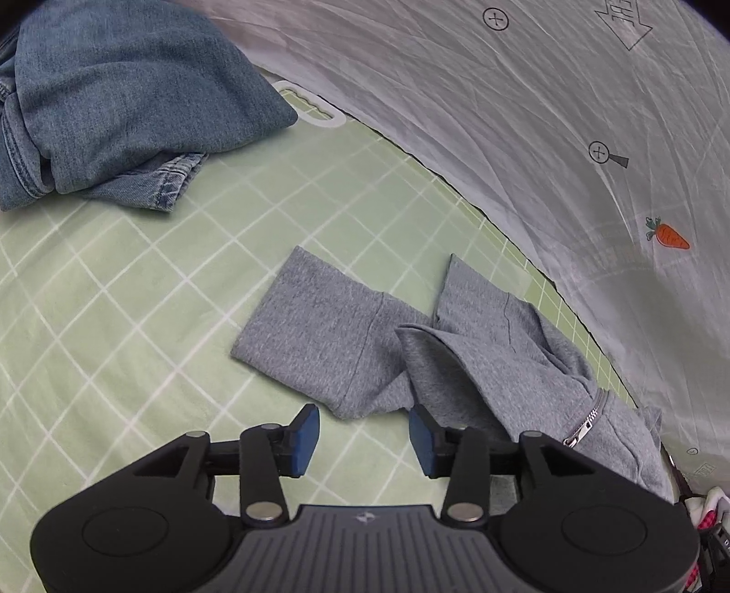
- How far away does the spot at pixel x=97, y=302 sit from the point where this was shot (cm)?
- 16.8 cm.
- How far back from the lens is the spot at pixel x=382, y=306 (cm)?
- 25.1 cm.
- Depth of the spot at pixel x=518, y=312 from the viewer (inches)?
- 12.9 in.
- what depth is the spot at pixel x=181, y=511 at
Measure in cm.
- 5.6 cm.
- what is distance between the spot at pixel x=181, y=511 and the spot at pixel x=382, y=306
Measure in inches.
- 8.2 in.
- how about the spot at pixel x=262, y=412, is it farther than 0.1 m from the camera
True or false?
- True.
